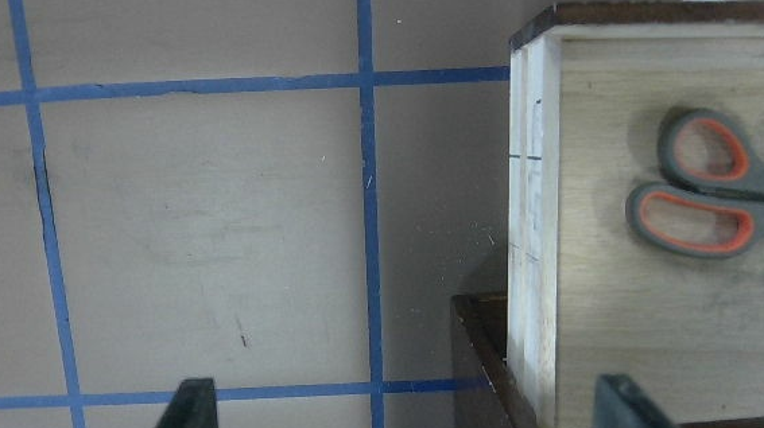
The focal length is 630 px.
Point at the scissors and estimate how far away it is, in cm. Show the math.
Pixel: (728, 190)
Endpoints: (684, 254), (741, 131)
Span in pixels = sqrt((741 - 684)^2 + (254 - 131)^2) = 136 px
Physical span: about 7.3 cm
Distance from the camera = focal length * physical span / span in pixels = 630 * 7.3 / 136 = 33.8 cm
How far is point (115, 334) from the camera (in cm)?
48.4
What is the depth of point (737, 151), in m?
0.34
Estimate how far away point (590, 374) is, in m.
0.35
